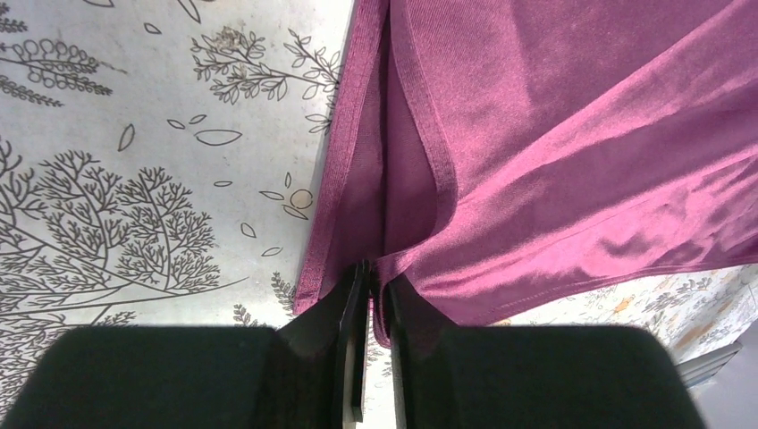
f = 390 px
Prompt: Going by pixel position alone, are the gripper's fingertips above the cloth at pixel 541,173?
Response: no

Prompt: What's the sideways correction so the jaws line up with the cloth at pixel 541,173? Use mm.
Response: right 72

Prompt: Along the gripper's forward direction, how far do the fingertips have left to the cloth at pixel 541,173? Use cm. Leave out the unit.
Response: 4.0

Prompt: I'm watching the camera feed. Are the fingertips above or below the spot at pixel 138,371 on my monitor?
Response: above

